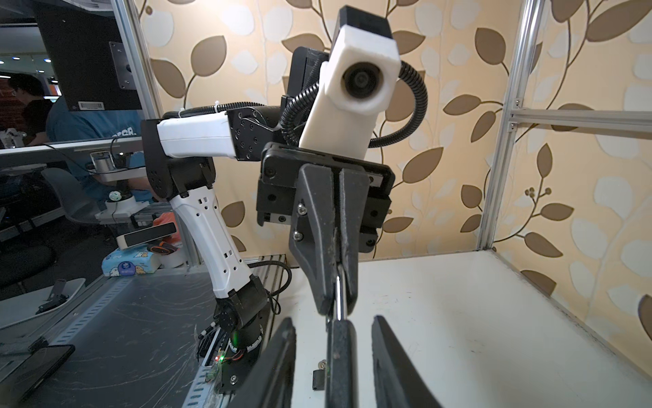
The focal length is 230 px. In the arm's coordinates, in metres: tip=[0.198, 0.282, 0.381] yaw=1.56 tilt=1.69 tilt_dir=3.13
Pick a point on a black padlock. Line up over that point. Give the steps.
Black padlock: pixel (340, 360)
Spot straight below the gripper: (331, 328)
Offset right in the picture: about 0.003 m
Offset up in the picture: about -0.012 m
Picture right, in the arm's axes = (cos(yaw), sin(yaw)) = (cos(1.56), sin(1.56)) = (0.011, 1.000)
Picture up, in the arm's axes = (-sin(yaw), cos(yaw)) = (-1.000, 0.011)
Move = offset right * picture right + offset up * picture up = 0.003 * (0.011, 1.000) + (-0.012) * (-1.000, 0.011) = (0.012, 0.003) m
Goal = tip + move = (0.198, 0.282) + (0.012, 0.003) = (0.210, 0.285) m
Length of the move = sqrt(0.012^2 + 0.003^2) = 0.012 m
Lined up already (within 0.02 m)? 0.012 < 0.02, so yes
